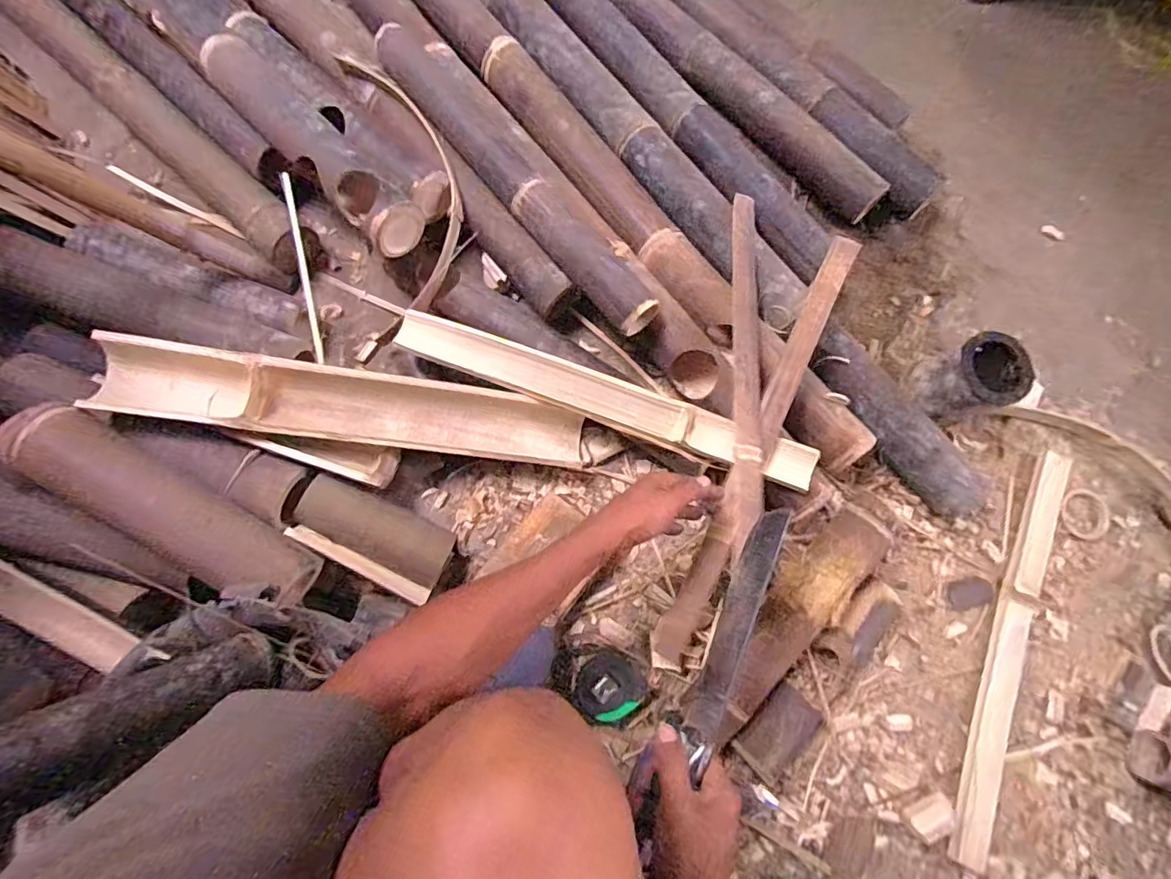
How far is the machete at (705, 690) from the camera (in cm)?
47.7
